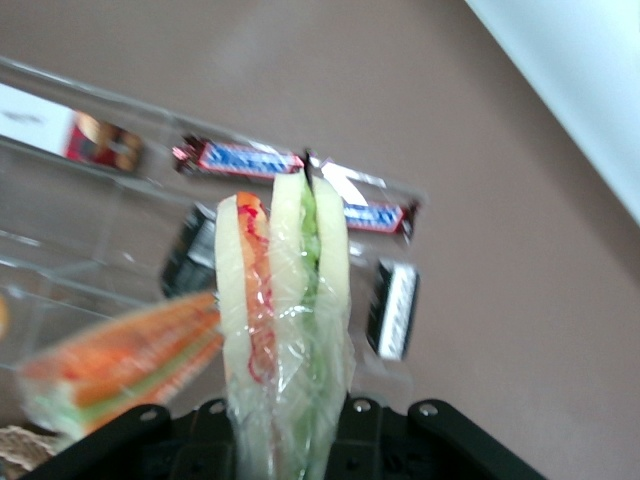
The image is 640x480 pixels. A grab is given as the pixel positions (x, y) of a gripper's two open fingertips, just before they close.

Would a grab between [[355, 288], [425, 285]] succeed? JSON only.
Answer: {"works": true}

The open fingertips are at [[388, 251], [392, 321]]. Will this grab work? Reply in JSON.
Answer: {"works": false, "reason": "finger_hits_object"}

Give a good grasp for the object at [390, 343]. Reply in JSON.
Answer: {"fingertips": [[358, 299], [417, 309]]}

